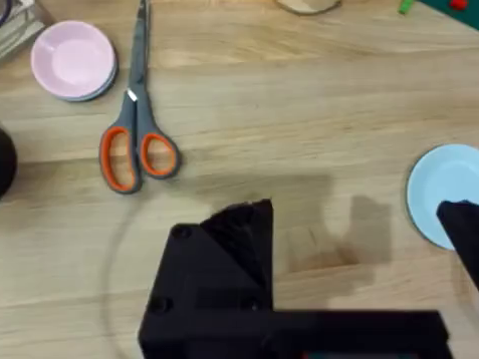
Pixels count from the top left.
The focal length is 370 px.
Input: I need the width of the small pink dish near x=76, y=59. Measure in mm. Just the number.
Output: 86
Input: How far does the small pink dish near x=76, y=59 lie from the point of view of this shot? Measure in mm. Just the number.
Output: 375
